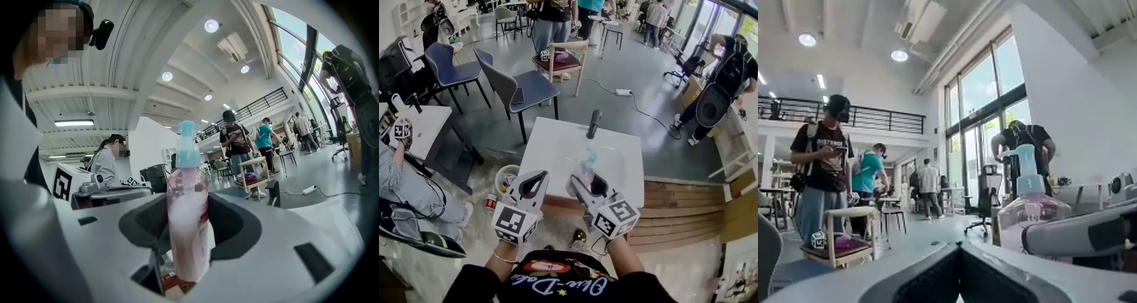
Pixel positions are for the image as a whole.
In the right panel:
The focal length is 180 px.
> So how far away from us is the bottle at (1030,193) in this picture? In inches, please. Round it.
6 in.
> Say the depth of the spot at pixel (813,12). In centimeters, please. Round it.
400 cm.
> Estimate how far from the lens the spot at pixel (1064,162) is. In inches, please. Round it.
89 in.
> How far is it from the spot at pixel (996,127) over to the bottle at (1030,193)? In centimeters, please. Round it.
408 cm.
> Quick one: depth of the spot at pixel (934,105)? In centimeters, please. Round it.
618 cm.
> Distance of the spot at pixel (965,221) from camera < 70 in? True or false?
False.
